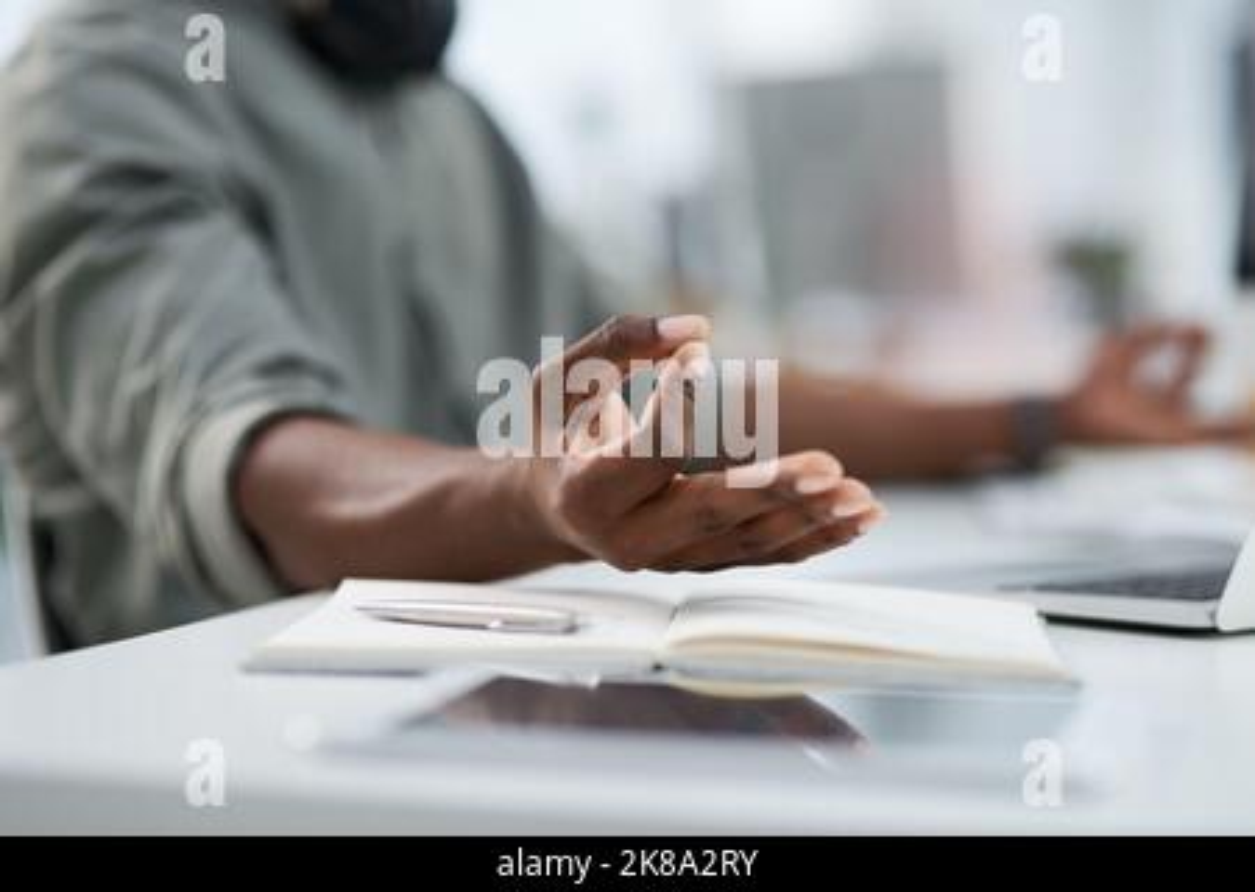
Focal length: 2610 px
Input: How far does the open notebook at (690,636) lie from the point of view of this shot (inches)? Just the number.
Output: 35.9
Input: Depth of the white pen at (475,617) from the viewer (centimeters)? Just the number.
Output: 96.8
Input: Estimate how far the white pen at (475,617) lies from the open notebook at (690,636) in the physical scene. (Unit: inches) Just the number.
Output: 3.8
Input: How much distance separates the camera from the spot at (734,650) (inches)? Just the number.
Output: 36.0
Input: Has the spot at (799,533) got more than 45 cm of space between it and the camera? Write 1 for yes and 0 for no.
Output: 1
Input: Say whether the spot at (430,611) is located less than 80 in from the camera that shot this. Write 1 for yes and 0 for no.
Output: 1
